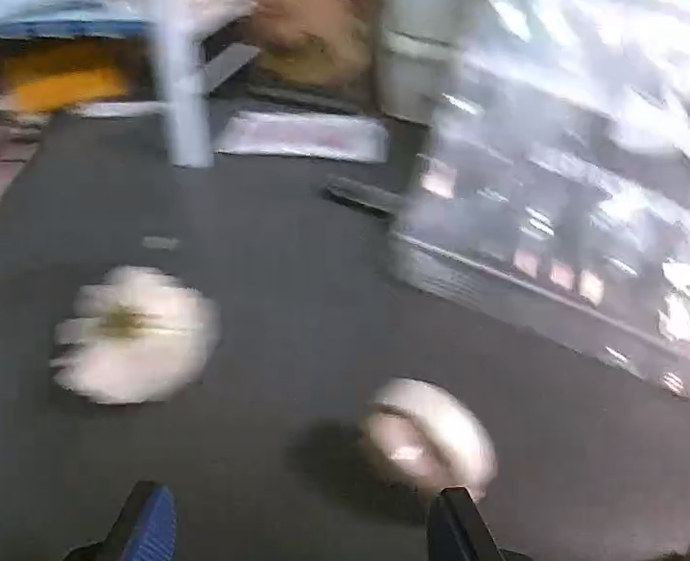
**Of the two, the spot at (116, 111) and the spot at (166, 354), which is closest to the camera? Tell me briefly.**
The spot at (166, 354), it seems.

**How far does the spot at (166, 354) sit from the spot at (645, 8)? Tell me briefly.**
approx 25.0 cm

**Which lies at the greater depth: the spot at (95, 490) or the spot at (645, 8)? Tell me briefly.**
The spot at (645, 8) lies farther out.

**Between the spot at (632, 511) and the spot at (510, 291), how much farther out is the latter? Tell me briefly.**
Looks like 6.1 cm.

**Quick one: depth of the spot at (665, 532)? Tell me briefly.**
Roughly 17.1 cm from the viewpoint.

